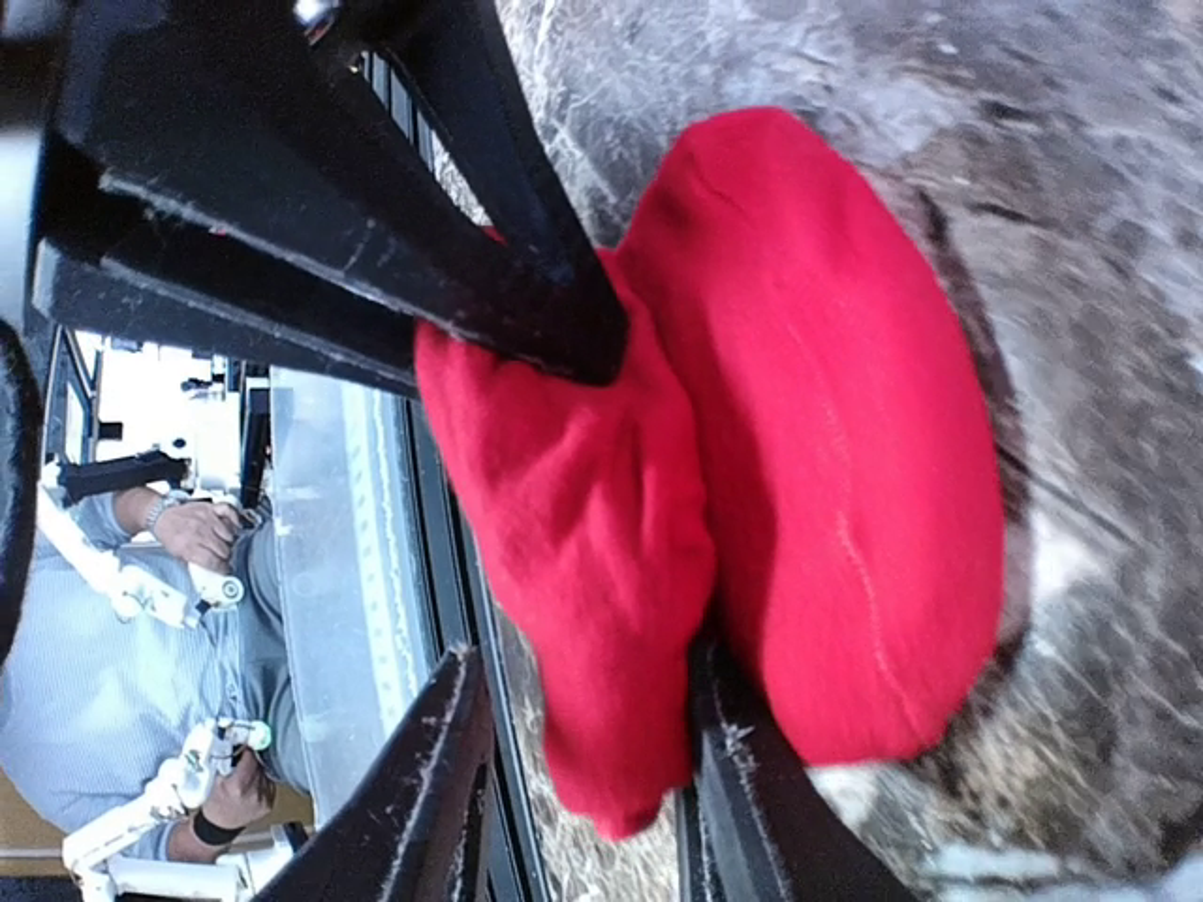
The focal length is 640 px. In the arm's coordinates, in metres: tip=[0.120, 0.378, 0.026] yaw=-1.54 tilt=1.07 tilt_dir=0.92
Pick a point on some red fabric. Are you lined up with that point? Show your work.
Red fabric: pixel (786, 433)
Going straight down, the gripper lands at: (591, 682)
Error right in the picture ≈ 0.021 m
Error up in the picture ≈ 0.032 m
Picture right, in the arm's axes = (cos(yaw), sin(yaw)) = (cos(-1.54), sin(-1.54)) = (0.031, -1.000)
Picture up, in the arm's axes = (-sin(yaw), cos(yaw)) = (1.000, 0.031)
Move = error right × picture right + error up × picture up = 0.021 × (0.031, -1.000) + 0.032 × (1.000, 0.031) = (0.033, -0.020) m
Target = tip + move = (0.120, 0.378) + (0.033, -0.020) = (0.153, 0.358) m
Length of the move = √(0.033² + (-0.020)²) = 0.039 m
Lined up (within 0.02 m)? 0.039 ≥ 0.02, so no
